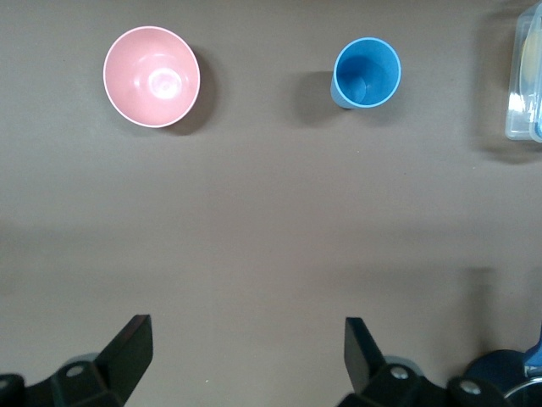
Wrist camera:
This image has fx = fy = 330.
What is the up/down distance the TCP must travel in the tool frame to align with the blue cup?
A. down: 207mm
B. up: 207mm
B. up: 207mm
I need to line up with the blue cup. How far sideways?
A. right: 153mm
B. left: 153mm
A. right: 153mm
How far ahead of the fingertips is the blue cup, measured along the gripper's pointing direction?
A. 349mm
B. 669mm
A. 349mm
